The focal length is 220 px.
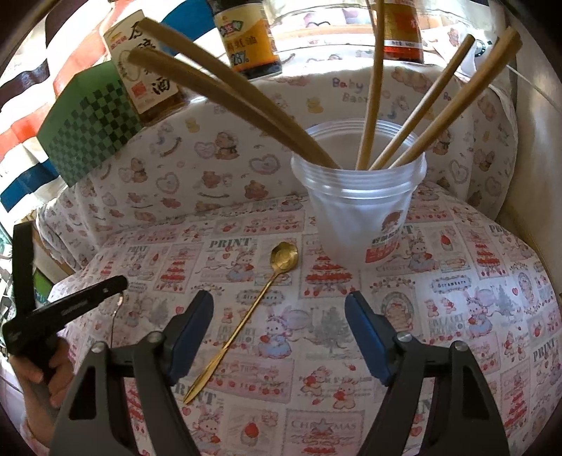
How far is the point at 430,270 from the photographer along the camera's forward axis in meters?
0.155

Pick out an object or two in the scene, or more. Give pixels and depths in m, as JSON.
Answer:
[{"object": "printed cloth", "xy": [457, 298], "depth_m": 0.130}, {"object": "gold spoon", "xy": [246, 316], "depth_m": 0.175}, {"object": "plastic cup", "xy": [362, 210], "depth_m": 0.123}]

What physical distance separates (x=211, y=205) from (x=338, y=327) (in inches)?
8.78

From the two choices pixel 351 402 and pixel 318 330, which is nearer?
pixel 351 402

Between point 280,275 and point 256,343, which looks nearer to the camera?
point 256,343

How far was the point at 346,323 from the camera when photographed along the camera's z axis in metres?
0.150

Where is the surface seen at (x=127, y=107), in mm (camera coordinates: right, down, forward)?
(-209, -177, 199)

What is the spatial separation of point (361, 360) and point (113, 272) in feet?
1.153

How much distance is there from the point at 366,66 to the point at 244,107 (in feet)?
0.536

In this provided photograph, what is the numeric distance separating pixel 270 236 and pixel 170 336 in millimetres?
171

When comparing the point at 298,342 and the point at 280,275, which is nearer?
the point at 298,342

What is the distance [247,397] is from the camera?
0.126 metres

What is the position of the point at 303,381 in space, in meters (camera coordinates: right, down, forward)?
(0.017, 0.103, 0.127)

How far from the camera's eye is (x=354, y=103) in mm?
173

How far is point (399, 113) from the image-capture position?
0.173 meters

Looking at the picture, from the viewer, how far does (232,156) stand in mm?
231

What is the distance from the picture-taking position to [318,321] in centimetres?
15.7

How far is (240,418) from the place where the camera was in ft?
0.373
